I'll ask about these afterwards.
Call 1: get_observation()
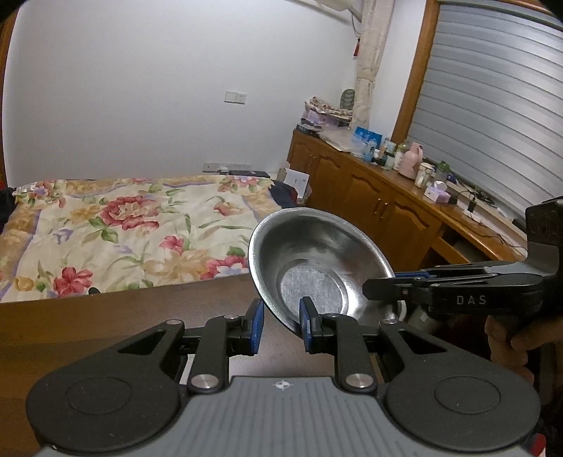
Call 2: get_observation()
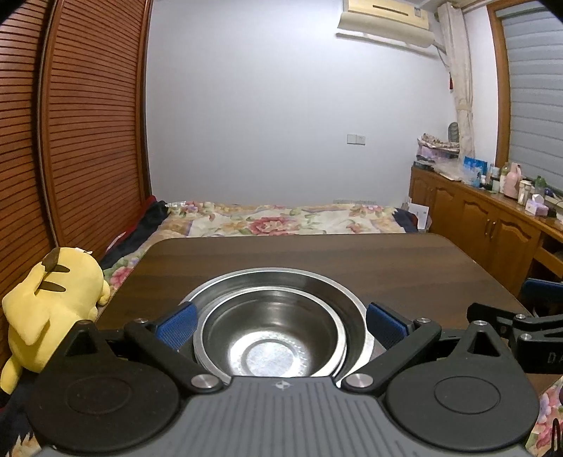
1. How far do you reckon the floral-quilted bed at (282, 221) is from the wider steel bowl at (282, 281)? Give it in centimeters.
113.4 cm
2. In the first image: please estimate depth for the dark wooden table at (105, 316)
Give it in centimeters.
27.2 cm
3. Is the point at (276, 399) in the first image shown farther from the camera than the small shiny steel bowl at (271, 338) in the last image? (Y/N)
N
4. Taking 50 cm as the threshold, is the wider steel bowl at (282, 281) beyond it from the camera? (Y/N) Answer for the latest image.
N
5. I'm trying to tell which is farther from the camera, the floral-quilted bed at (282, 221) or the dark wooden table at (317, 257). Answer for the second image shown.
the floral-quilted bed
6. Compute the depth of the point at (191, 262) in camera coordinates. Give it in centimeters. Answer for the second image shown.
45.8 cm
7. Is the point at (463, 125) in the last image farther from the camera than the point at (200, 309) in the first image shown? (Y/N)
Y
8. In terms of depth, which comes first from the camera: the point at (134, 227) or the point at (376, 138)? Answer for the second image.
the point at (134, 227)
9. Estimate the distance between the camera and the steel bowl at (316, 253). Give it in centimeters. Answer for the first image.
23.3 cm
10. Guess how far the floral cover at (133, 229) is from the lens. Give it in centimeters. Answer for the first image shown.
85.1 cm
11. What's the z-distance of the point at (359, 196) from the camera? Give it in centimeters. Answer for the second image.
232.3 cm
